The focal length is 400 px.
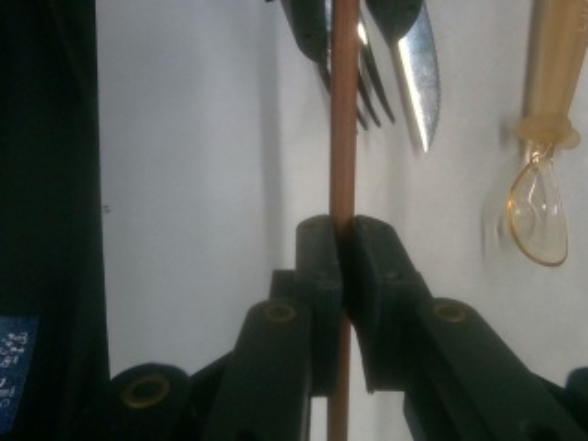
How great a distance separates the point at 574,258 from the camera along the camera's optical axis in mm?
166

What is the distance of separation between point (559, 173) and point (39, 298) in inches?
9.04

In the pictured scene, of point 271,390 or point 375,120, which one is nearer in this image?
point 271,390

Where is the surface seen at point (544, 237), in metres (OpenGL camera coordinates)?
(0.106, -0.007, -0.165)

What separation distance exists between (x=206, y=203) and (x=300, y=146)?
0.143 ft

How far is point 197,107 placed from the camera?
0.16m

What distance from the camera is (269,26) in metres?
0.16

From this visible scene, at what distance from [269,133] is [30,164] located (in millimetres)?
106

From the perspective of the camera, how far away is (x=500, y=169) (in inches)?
6.47

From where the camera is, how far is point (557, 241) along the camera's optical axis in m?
0.17

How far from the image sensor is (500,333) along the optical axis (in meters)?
0.17

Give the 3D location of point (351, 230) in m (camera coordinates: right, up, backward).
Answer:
(0.013, -0.002, -0.091)

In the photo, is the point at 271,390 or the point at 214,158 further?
the point at 214,158

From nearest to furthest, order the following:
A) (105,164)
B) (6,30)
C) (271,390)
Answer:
(271,390) < (105,164) < (6,30)

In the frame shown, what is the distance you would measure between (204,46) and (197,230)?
0.239ft

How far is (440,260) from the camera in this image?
0.536 feet

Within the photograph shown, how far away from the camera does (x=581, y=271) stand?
16.6cm
